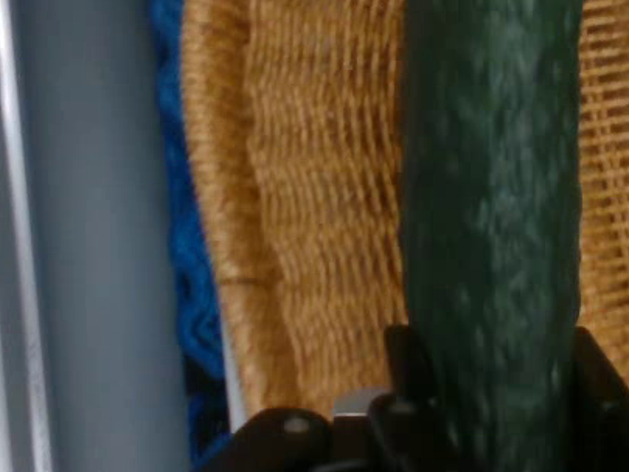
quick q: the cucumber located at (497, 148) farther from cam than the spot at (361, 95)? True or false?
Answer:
False
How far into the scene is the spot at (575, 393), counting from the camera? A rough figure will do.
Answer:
Looks like 16 centimetres.
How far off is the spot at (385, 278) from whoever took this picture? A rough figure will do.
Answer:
That's 29 centimetres.
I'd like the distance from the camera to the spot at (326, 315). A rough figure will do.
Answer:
Looks like 27 centimetres.
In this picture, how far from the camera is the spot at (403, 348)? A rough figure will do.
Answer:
It's 16 centimetres away.
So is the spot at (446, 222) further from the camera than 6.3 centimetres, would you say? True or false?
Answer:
True
